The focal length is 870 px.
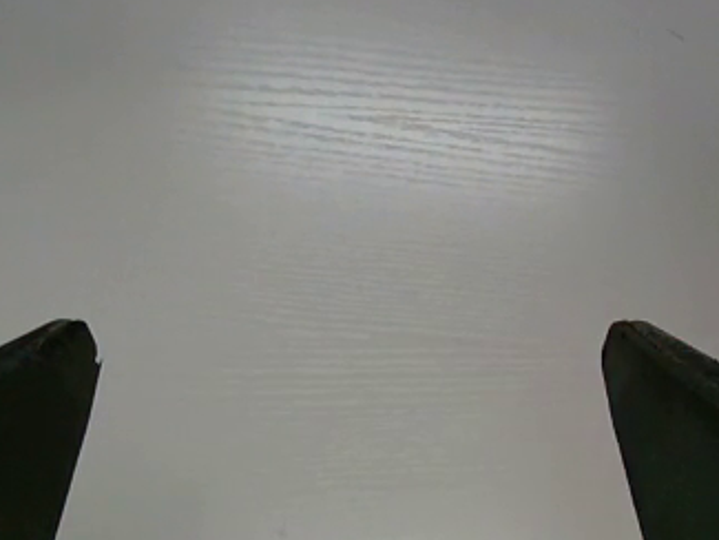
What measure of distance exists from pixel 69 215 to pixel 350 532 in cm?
19.6

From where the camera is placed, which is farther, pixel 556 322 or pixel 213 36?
pixel 556 322

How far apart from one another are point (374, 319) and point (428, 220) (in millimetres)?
56

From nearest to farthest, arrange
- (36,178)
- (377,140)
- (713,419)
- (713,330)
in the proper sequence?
(713,419) < (36,178) < (377,140) < (713,330)

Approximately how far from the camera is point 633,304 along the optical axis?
0.46 meters

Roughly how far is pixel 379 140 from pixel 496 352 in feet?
0.40

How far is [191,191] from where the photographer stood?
1.311 ft

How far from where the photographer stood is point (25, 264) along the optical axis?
0.38 meters

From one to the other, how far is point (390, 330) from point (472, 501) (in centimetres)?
9.6

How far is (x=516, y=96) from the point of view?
0.45 metres

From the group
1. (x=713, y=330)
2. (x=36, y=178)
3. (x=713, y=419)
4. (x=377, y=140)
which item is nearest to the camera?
(x=713, y=419)

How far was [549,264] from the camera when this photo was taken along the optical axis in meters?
0.45

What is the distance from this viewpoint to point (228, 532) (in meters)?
0.40

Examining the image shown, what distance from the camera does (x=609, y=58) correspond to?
46.3 cm

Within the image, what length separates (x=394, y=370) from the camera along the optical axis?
0.42 meters

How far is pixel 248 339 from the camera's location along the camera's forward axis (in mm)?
405

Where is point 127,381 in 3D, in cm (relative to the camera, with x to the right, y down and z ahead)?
(-10.3, 5.0, 39.0)

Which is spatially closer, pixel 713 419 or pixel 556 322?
pixel 713 419

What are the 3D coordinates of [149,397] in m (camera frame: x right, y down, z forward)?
(-0.094, 0.057, 0.392)

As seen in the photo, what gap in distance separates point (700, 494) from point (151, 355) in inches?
12.41

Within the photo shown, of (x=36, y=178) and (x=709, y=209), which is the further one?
(x=709, y=209)

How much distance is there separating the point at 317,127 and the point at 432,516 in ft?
0.65

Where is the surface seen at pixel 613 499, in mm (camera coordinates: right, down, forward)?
(134, 121, 456)
